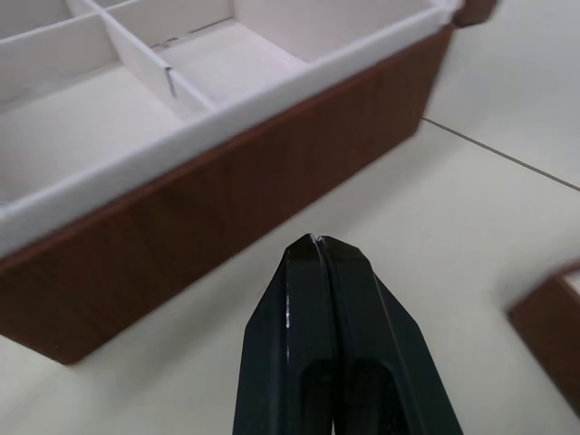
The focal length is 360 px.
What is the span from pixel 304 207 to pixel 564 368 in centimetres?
9.5

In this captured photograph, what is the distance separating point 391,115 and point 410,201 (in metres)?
0.037

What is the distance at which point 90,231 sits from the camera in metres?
0.083

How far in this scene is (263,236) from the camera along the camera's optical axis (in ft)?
0.445

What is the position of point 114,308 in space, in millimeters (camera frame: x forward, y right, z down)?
(105, -52, 27)

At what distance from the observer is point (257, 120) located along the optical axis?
0.098 m

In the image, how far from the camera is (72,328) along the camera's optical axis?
0.326 feet

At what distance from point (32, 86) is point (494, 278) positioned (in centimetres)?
23.3

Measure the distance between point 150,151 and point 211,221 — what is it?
0.033 metres

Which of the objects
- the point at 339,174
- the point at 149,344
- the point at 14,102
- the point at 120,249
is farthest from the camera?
the point at 14,102

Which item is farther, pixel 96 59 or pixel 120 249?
pixel 96 59

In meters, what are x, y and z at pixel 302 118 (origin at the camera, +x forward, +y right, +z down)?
(0.107, 0.004, -0.030)

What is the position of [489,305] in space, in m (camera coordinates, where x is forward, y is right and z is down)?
(0.122, 0.070, 0.031)

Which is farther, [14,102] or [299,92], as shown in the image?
[14,102]

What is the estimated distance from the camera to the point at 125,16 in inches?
7.29

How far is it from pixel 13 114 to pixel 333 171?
0.527 feet

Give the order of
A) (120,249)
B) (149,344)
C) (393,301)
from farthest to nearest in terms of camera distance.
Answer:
(149,344) → (120,249) → (393,301)

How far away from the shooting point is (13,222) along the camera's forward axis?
0.072 m

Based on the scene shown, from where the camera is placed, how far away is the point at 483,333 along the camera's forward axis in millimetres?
117

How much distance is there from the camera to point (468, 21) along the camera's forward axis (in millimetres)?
122

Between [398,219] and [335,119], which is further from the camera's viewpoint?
[398,219]

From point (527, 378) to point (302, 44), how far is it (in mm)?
180

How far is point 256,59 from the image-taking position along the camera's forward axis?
20.3 cm
